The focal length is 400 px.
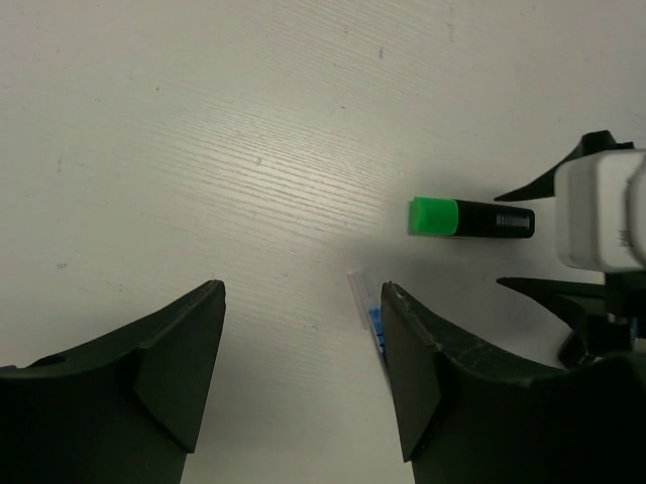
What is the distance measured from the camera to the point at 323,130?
287 millimetres

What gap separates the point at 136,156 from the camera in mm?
259

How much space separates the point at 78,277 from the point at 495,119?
0.33 meters

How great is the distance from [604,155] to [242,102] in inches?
8.57

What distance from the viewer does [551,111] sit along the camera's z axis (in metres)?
0.33

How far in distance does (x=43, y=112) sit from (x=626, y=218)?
0.31 metres

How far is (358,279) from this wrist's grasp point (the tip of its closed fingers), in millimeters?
145

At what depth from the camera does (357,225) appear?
11.49 inches

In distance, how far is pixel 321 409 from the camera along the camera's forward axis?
28.5 cm

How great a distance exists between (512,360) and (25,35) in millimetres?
316

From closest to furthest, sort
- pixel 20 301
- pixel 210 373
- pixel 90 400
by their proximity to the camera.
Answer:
pixel 90 400 → pixel 210 373 → pixel 20 301

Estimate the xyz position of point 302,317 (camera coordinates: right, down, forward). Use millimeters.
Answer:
(-9, 51, 282)

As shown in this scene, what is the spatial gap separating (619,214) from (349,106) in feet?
0.67

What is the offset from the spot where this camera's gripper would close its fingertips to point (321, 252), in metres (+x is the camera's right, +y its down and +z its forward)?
(0.010, -0.012, 0.136)

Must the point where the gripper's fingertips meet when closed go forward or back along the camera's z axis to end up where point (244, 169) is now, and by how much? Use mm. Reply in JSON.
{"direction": "forward", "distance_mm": 125}

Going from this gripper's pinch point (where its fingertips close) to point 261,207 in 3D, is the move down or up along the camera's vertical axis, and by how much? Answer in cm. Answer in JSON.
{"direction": "up", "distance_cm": 4.4}

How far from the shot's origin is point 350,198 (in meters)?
0.29

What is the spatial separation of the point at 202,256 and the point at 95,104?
120mm

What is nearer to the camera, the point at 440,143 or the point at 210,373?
the point at 210,373

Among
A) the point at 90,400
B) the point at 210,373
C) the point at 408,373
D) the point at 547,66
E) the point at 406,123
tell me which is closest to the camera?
the point at 90,400

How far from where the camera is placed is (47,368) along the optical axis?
68mm

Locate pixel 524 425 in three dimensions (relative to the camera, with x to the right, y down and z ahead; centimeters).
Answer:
(2.8, 2.4, 5.2)

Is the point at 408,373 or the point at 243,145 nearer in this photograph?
the point at 408,373

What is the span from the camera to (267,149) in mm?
278

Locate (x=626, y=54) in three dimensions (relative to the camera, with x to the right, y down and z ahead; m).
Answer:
(0.276, -0.169, 0.348)

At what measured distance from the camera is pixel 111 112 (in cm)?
25.6
